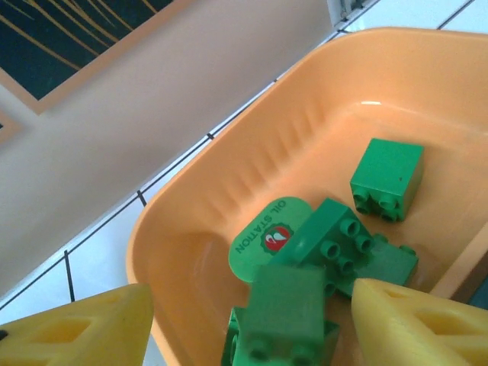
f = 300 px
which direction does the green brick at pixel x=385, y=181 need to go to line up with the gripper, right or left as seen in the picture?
left
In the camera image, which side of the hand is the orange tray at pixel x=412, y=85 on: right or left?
right
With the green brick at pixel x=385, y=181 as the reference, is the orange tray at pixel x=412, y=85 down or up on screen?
up
